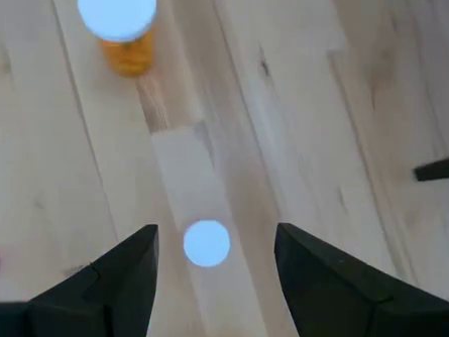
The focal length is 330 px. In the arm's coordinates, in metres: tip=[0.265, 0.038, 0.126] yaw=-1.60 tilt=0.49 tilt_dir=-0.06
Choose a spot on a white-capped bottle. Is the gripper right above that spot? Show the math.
White-capped bottle: pixel (207, 244)
Going straight down, the gripper lands at: (204, 234)
Offset right in the image ≈ 0.001 m
Offset up in the image ≈ -0.006 m
Image right, in the arm's axes = (cos(yaw), sin(yaw)) = (cos(-1.60), sin(-1.60)) = (-0.029, -1.000)
Image up, in the arm's axes = (-sin(yaw), cos(yaw)) = (1.000, -0.029)
Move = offset right · image right + offset up · image up = 0.001 · (-0.029, -1.000) + (-0.006) · (1.000, -0.029) = (-0.006, -0.001) m
Goal = tip + move = (0.265, 0.038) + (-0.006, -0.001) = (0.259, 0.037) m
Length of the move = √((-0.006)² + (-0.001)²) = 0.006 m
Lined up (within 0.02 m)? 0.006 < 0.02, so yes
